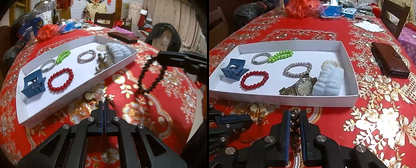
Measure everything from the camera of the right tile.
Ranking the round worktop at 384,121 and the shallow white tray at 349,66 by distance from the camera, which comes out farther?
Probably the shallow white tray.
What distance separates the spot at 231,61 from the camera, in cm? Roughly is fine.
It's about 30 cm away.
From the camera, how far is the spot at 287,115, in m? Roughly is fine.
0.11 m.
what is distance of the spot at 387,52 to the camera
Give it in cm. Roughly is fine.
Roughly 35 cm from the viewpoint.
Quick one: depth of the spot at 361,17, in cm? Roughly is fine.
Looks like 71 cm.
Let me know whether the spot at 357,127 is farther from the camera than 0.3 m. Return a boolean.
False
